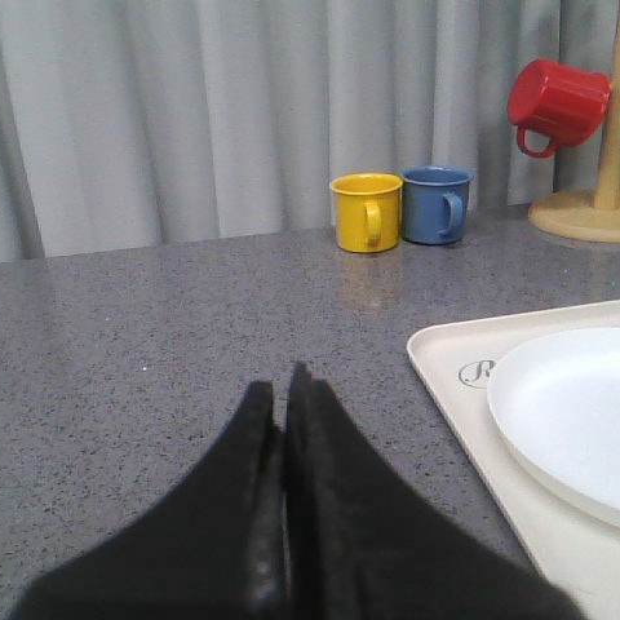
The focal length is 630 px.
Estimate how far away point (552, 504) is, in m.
0.327
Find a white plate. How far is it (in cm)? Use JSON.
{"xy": [596, 407], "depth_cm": 39.5}
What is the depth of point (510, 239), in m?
0.684
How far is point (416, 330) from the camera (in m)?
0.510
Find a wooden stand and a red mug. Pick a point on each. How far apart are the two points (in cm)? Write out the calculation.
Wooden stand: at (610, 213), depth: about 69.4 cm
Red mug: at (558, 102), depth: about 61.4 cm
Difference in the image plane: about 13.3 cm
Depth difference = 69.4 - 61.4 = 8.0 cm
Distance = sqrt(difference in the image plane^2 + depth difference^2) = sqrt(13.3^2 + 8.0^2) = 15.5 cm
